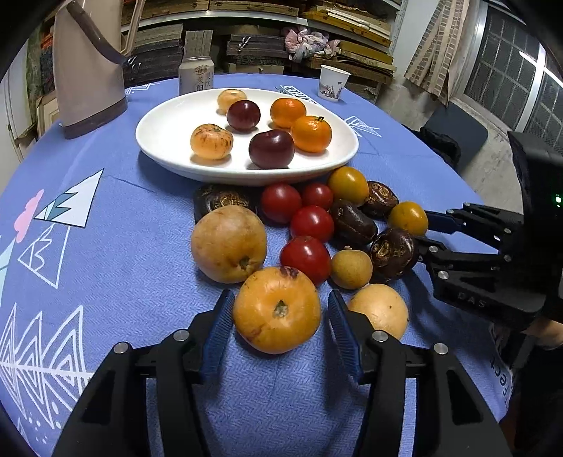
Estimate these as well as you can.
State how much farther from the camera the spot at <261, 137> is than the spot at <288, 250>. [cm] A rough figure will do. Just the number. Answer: 4
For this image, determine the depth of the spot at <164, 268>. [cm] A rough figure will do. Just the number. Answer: 13
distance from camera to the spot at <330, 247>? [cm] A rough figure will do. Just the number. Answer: 16
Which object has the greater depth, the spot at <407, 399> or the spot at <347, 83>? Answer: spot at <347, 83>
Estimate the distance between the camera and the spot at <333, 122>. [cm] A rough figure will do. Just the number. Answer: 26
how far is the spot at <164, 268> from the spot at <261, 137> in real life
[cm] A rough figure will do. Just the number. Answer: 13
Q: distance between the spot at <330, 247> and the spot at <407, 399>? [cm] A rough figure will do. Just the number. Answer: 13
